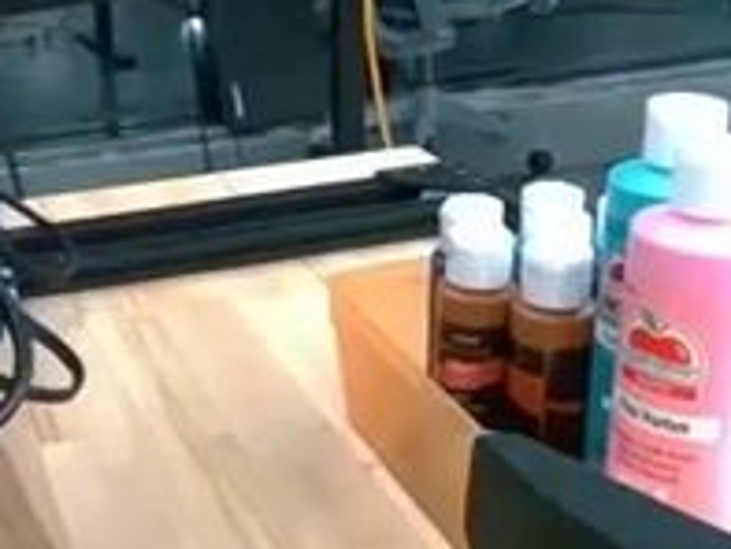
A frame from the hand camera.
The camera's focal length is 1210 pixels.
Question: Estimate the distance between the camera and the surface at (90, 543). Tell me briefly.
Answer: About 0.5m.

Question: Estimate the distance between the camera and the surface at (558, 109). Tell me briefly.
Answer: About 4.0m.

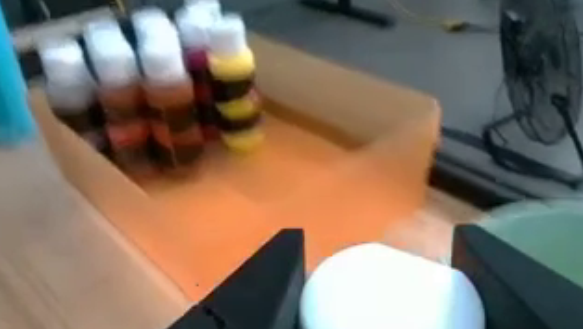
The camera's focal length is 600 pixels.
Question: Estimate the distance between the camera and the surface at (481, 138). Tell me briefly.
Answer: About 2.1m.

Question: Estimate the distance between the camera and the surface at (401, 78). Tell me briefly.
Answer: About 2.6m.

